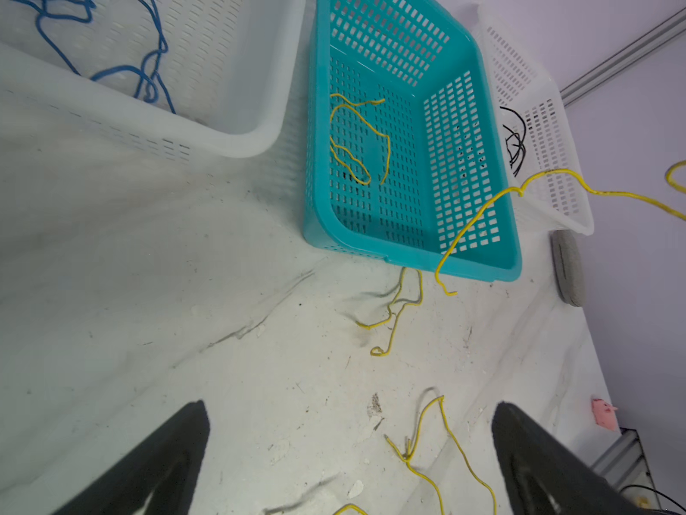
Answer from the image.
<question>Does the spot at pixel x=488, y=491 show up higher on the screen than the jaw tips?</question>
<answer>No.</answer>
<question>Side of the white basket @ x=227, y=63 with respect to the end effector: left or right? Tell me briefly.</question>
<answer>Left!</answer>
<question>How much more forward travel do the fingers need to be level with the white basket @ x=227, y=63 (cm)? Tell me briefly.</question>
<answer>29.6 centimeters.</answer>
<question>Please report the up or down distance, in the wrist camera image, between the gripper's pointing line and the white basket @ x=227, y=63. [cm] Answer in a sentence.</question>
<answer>The white basket @ x=227, y=63 is 11.8 centimeters up.</answer>
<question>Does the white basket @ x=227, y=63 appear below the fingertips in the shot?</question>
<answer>No.</answer>
